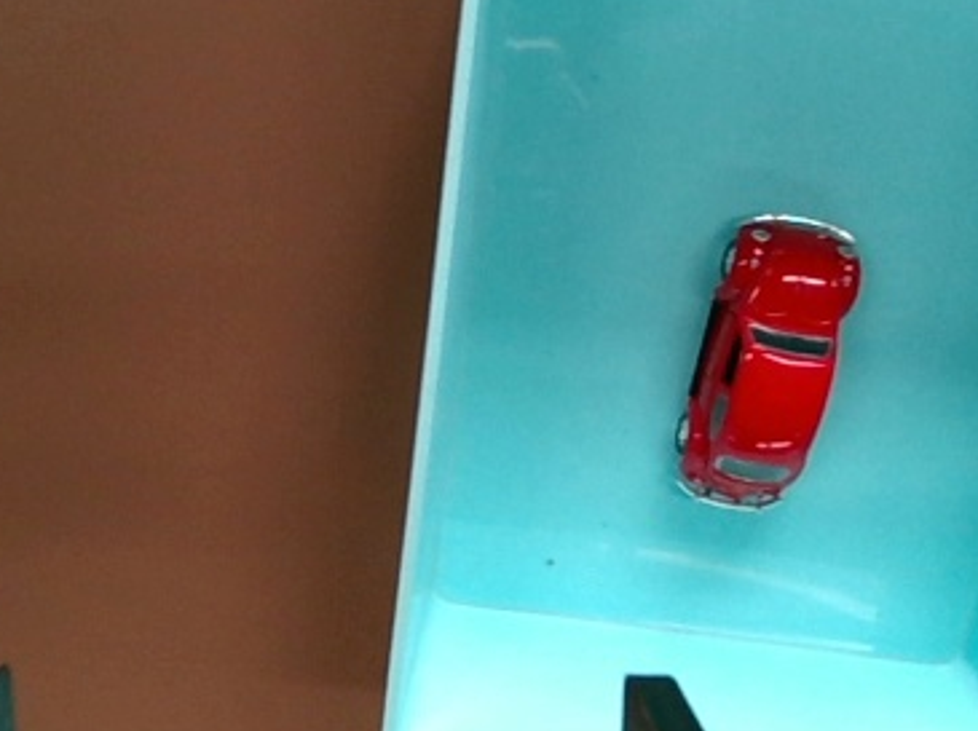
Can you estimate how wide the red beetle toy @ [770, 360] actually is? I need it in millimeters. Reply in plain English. For the red beetle toy @ [770, 360], the width is 48 millimeters.
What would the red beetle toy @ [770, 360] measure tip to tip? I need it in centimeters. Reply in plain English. The estimate for the length of the red beetle toy @ [770, 360] is 10.8 centimeters.
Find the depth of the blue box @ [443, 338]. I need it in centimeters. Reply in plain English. From the lens, the blue box @ [443, 338] is about 31.8 centimeters away.
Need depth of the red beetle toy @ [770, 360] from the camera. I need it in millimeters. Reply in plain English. In camera coordinates, the red beetle toy @ [770, 360] has a depth of 362 millimeters.
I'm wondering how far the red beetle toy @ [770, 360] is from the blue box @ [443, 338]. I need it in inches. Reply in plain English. The blue box @ [443, 338] and the red beetle toy @ [770, 360] sit about 4.9 inches from each other.
